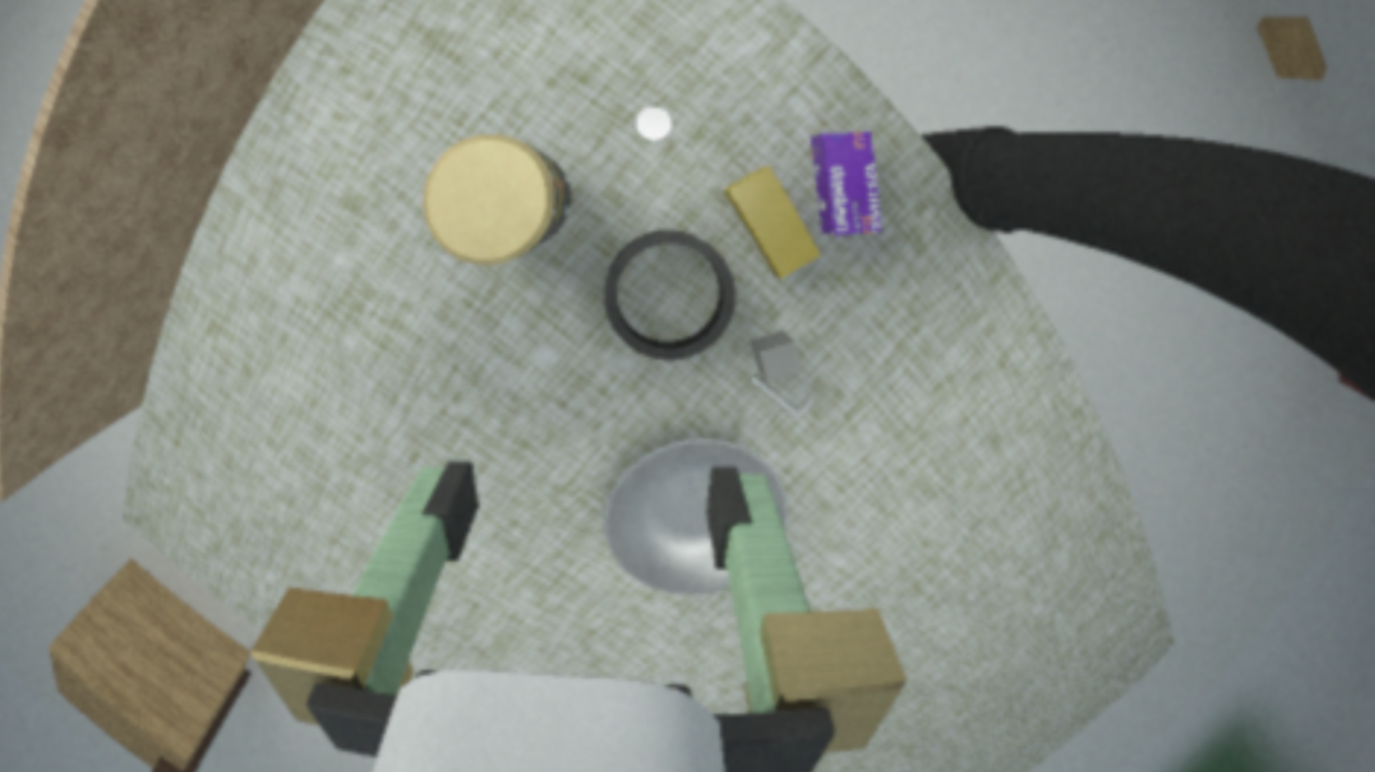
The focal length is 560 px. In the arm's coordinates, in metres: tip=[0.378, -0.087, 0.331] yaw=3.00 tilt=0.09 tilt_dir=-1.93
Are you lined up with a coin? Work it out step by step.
Coin: pixel (653, 124)
Going straight down, the gripper lands at: (610, 305)
Offset right in the image ≈ 0.028 m
Offset up in the image ≈ 0.130 m
Image right, in the arm's axes = (cos(yaw), sin(yaw)) = (cos(3.00), sin(3.00)) = (-0.990, 0.141)
Image up, in the arm's axes = (-sin(yaw), cos(yaw)) = (-0.141, -0.990)
Move = offset right * image right + offset up * image up = 0.028 * (-0.990, 0.141) + 0.130 * (-0.141, -0.990) = (-0.046, -0.125) m
Goal = tip + move = (0.378, -0.087) + (-0.046, -0.125) = (0.332, -0.212) m
Length of the move = sqrt((-0.046)^2 + (-0.125)^2) = 0.133 m
Lined up (within 0.02 m)? 0.133 >= 0.02, so no
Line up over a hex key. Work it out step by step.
Hex key: pixel (779, 399)
Going straight down, the gripper lands at: (610, 305)
Offset right in the image ≈ 0.134 m
Offset up in the image ≈ -0.075 m
Image right, in the arm's axes = (cos(yaw), sin(yaw)) = (cos(3.00), sin(3.00)) = (-0.990, 0.141)
Image up, in the arm's axes = (-sin(yaw), cos(yaw)) = (-0.141, -0.990)
Move = offset right * image right + offset up * image up = 0.134 * (-0.990, 0.141) + (-0.075) * (-0.141, -0.990) = (-0.122, 0.093) m
Goal = tip + move = (0.378, -0.087) + (-0.122, 0.093) = (0.256, 0.006) m
Length of the move = sqrt((-0.122)^2 + 0.093^2) = 0.153 m
Lined up before the move (within 0.02 m)? 0.153 >= 0.02, so no
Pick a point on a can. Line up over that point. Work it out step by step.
Can: pixel (495, 200)
Going straight down, the gripper lands at: (610, 305)
Offset right in the image ≈ -0.060 m
Offset up in the image ≈ 0.075 m
Image right, in the arm's axes = (cos(yaw), sin(yaw)) = (cos(3.00), sin(3.00)) = (-0.990, 0.141)
Image up, in the arm's axes = (-sin(yaw), cos(yaw)) = (-0.141, -0.990)
Move = offset right * image right + offset up * image up = -0.060 * (-0.990, 0.141) + 0.075 * (-0.141, -0.990) = (0.049, -0.083) m
Goal = tip + move = (0.378, -0.087) + (0.049, -0.083) = (0.427, -0.170) m
Length of the move = sqrt(0.049^2 + (-0.083)^2) = 0.096 m
Lined up before the move (within 0.02 m)? 0.096 >= 0.02, so no
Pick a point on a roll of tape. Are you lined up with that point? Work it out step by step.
Roll of tape: pixel (671, 343)
Going straight down, the gripper lands at: (610, 305)
Offset right in the image ≈ 0.045 m
Offset up in the image ≈ -0.032 m
Image right, in the arm's axes = (cos(yaw), sin(yaw)) = (cos(3.00), sin(3.00)) = (-0.990, 0.141)
Image up, in the arm's axes = (-sin(yaw), cos(yaw)) = (-0.141, -0.990)
Move = offset right * image right + offset up * image up = 0.045 * (-0.990, 0.141) + (-0.032) * (-0.141, -0.990) = (-0.040, 0.038) m
Goal = tip + move = (0.378, -0.087) + (-0.040, 0.038) = (0.338, -0.049) m
Length of the move = sqrt((-0.040)^2 + 0.038^2) = 0.055 m
Lined up (within 0.02 m)? 0.055 >= 0.02, so no
